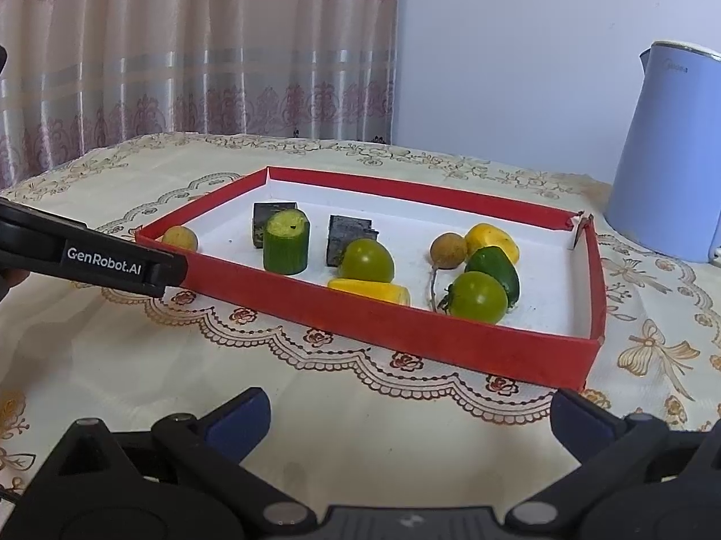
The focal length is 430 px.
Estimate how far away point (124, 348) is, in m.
0.212
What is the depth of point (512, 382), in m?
0.225
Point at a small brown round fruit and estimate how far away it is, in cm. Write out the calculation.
Position in the image: (446, 252)
Endpoints: (430, 251), (466, 251)
Span in pixels = 466 − 430 = 36 px
Real span ≈ 2.7 cm
Distance = focal length × real span ÷ span in pixels = 430 × 2.7 ÷ 36 = 32.2 cm
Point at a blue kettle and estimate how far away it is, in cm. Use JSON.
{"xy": [675, 200], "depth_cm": 38.2}
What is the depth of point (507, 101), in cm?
115.5
